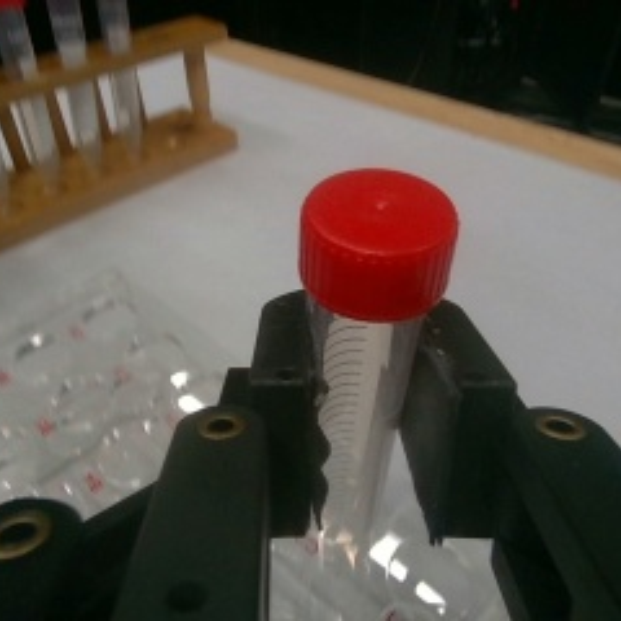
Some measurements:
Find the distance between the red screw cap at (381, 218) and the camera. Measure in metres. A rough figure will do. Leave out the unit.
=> 0.06
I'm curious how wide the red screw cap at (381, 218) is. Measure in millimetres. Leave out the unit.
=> 16
